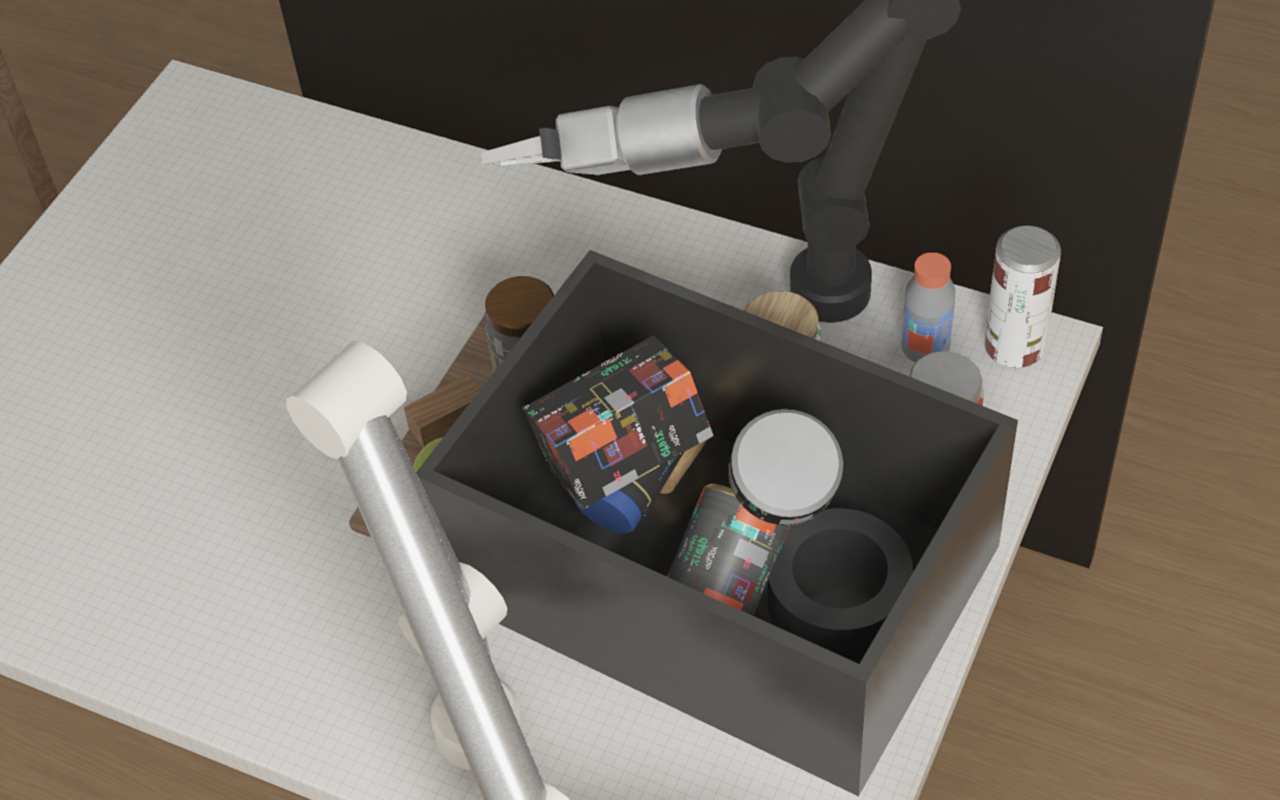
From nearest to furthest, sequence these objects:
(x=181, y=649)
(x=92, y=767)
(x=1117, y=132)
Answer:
(x=181, y=649), (x=1117, y=132), (x=92, y=767)

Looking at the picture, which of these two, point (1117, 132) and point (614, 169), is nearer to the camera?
point (614, 169)

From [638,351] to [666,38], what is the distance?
22.69 inches

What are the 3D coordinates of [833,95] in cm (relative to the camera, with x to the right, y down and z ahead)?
(15.0, -23.6, 158.3)

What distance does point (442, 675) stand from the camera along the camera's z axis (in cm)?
132.8

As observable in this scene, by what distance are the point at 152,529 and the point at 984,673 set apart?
105.4 cm

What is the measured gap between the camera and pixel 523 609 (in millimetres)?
1615

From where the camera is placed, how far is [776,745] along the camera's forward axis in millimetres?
1557

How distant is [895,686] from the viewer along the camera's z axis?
1512mm

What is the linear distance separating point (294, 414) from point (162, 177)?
0.753 m

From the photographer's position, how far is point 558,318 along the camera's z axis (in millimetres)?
1649

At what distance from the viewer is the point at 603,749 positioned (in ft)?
5.201

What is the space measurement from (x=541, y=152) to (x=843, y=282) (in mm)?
330

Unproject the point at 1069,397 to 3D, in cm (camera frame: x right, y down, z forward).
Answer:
(37.3, -0.2, 177.4)

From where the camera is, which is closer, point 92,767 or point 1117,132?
point 1117,132

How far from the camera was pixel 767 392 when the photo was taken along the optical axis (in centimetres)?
167.6

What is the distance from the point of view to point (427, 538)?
1.324m
